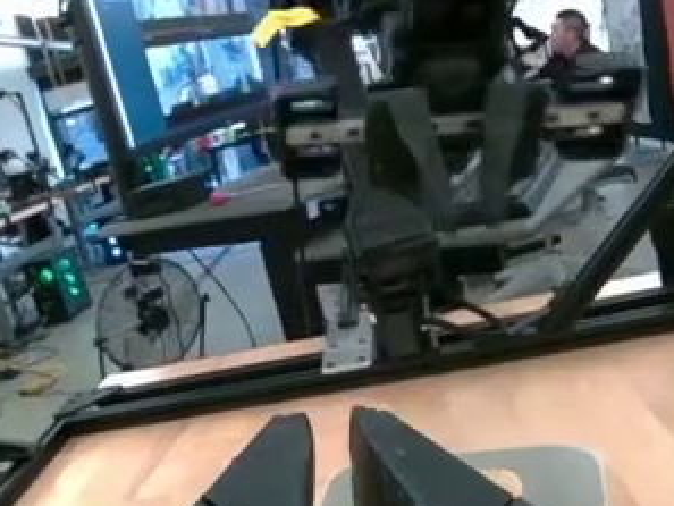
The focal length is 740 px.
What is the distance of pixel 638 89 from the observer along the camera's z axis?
1.245 feet

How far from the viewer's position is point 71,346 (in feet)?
13.629

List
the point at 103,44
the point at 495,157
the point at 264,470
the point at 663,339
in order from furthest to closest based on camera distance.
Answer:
the point at 103,44 → the point at 663,339 → the point at 495,157 → the point at 264,470

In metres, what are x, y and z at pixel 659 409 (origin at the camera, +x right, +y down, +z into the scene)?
(0.242, 0.120, 0.579)

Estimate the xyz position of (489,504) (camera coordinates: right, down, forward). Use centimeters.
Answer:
(1.5, 2.5, 7.4)

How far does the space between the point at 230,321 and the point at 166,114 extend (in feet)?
7.173

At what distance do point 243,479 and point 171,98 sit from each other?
1.347m

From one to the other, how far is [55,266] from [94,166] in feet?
3.048

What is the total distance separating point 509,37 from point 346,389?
1.401 feet

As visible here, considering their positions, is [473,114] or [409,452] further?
[473,114]

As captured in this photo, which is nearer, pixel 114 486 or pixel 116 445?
pixel 114 486

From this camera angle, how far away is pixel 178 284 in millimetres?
3473

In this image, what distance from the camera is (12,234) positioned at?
15.418 feet

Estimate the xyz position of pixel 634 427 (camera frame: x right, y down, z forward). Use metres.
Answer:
(0.217, 0.130, 0.560)

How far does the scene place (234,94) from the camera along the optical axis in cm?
155.8

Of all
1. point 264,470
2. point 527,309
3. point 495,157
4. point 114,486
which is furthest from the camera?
point 527,309

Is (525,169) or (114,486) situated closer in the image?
(525,169)

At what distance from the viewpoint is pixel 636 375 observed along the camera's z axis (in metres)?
0.642

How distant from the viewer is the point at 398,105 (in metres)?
0.372

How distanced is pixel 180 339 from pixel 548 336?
2859 mm

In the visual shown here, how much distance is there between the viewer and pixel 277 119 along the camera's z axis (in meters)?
0.388

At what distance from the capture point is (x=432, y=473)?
8.2 cm

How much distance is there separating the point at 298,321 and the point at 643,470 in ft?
2.432
